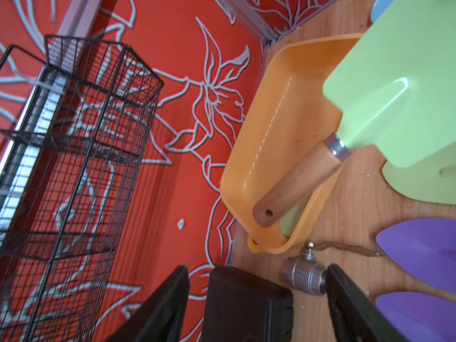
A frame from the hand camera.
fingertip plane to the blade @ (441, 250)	0.091 metres
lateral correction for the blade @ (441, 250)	right
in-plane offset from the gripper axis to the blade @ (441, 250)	right by 0.210 metres / down by 0.090 metres
